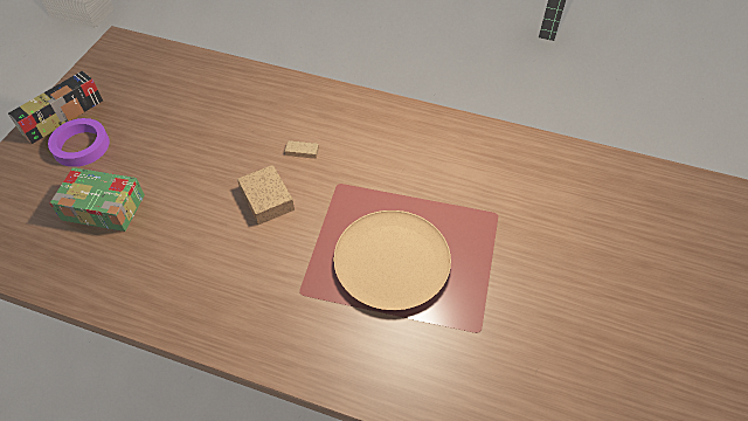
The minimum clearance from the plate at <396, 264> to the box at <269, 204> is 4.3 inches.
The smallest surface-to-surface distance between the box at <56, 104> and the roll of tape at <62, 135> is 0.9 inches.
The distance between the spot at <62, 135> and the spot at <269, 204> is 18.3 inches.
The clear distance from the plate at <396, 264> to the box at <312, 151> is 7.0 inches.
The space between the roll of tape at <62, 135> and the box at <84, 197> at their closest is 1.9 inches.
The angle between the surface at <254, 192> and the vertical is 89°.
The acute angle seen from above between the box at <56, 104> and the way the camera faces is 41°.
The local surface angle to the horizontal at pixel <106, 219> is 89°.
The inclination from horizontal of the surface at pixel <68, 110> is 90°.
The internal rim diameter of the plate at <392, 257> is 7.6 inches.
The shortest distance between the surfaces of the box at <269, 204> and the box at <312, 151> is 2.1 inches.
